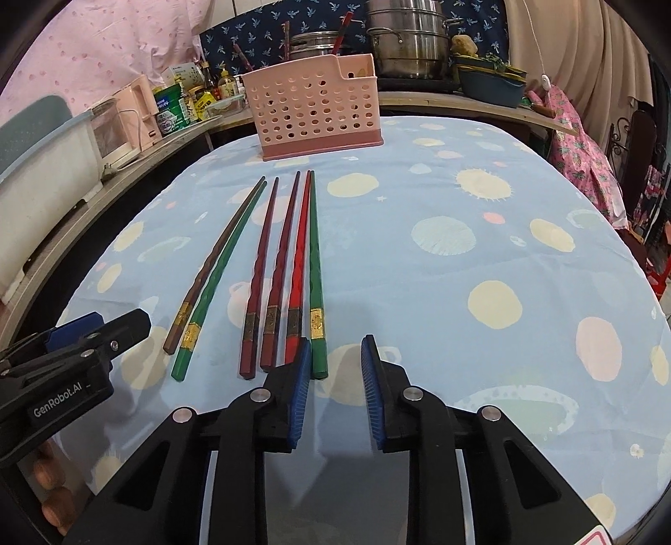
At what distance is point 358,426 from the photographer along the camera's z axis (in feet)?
0.334

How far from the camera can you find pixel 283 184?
276 millimetres

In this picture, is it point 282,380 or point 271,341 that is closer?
point 282,380

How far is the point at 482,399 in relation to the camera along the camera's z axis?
0.098m

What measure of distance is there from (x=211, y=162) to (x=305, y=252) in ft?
1.280

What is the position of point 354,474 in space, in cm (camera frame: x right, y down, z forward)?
(0.7, 8.1, 8.7)

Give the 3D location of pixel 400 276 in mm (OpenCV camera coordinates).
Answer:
(39, -4, 159)

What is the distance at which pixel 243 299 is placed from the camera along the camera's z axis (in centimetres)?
16.5

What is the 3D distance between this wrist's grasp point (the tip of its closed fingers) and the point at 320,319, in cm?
2.3

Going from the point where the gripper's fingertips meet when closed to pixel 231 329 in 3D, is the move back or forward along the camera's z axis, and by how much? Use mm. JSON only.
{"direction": "forward", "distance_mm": 20}

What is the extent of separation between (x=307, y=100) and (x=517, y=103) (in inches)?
27.82

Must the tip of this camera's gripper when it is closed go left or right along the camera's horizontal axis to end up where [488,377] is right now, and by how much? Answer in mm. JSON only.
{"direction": "right", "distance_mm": 72}

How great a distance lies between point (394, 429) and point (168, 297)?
0.635ft

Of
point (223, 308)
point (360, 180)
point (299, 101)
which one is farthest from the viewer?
point (299, 101)

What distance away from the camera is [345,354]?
0.129 metres

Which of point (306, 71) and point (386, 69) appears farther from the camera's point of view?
point (386, 69)

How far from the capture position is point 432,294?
145mm

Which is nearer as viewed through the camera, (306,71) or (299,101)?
(306,71)

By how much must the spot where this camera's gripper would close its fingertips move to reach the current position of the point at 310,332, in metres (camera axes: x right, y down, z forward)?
(-0.016, -0.009, 0.010)

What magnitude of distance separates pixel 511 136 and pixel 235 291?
538mm

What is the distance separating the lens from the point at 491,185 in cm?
22.4

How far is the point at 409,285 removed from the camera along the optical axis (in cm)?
15.3

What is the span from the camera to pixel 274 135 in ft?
1.083

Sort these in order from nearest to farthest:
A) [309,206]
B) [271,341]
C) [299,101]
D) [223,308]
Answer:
[271,341] < [223,308] < [309,206] < [299,101]

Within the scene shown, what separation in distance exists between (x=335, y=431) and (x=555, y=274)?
0.173 metres

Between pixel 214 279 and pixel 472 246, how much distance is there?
0.190m

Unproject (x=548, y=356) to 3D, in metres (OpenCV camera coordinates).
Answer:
(0.114, 0.040, 0.101)
